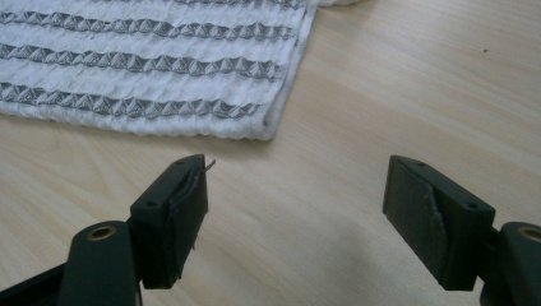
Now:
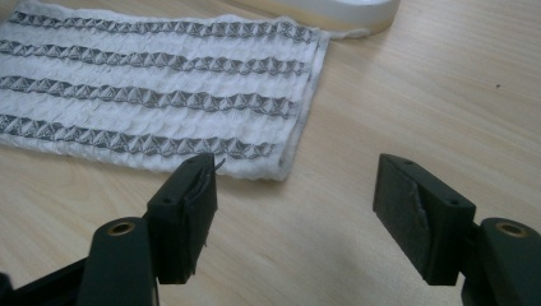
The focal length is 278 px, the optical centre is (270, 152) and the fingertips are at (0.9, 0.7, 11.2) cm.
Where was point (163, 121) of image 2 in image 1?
[148, 85]
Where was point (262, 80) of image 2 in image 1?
[248, 46]
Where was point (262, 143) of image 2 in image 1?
[247, 104]
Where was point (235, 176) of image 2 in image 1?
[219, 135]
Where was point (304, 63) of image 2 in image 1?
[291, 28]
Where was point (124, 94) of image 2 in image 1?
[108, 60]
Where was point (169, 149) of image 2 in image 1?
[153, 112]
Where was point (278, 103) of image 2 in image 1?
[264, 67]
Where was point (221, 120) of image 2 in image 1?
[206, 83]
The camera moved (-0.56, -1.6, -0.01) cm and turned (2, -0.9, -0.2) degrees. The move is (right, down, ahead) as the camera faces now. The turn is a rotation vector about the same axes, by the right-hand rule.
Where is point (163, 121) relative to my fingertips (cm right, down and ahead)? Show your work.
Match in image 1: (148, 85)
Lens distortion: small
Without the rotation = (148, 85) rotated by (-2, 0.9, 0.2) degrees = (154, 95)
Disparity in y = 95 - 121 = -26 px
Pixels from centre = 95 - 152 = -57 px
Depth = (focal length · move down - pixels from centre · move ahead) / disparity = (278 · (-1.6) - (-57) · (-0.01)) / (-26) = (-444.8 - 0.57) / (-26) = -445.37 / (-26) = 17.1 cm
Right of the camera = (x - centre x) · depth / focal length = (163 - 270) · 17.1 / 278 = -6.6 cm
Down from the camera = (y - centre y) · depth / focal length = (121 - 152) · 17.1 / 278 = -1.9 cm
Offset = (right, down, depth) - fingertips = (-6.6, -1.9, 17.1) - (0.9, 0.7, 11.2) = (-7.5, -2.6, 5.9) cm
Would the fingertips close on that exact spot? no
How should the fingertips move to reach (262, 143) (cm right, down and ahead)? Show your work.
Match in image 1: (247, 104)
Lens distortion: small
Without the rotation = (247, 104) rotated by (-2, 0.9, 0.2) degrees = (252, 114)
Disparity in y = 114 - 143 = -29 px
Pixels from centre = 114 - 152 = -38 px
Depth = (focal length · move down - pixels from centre · move ahead) / disparity = (278 · (-1.6) - (-38) · (-0.01)) / (-29) = (-444.8 - 0.38) / (-29) = -445.18 / (-29) = 15.4 cm
Right of the camera = (x - centre x) · depth / focal length = (262 - 270) · 15.4 / 278 = -0.4 cm
Down from the camera = (y - centre y) · depth / focal length = (143 - 152) · 15.4 / 278 = -0.5 cm
Offset = (right, down, depth) - fingertips = (-0.4, -0.5, 15.4) - (0.9, 0.7, 11.2) = (-1.3, -1.2, 4.2) cm
Would the fingertips close on that exact spot? no
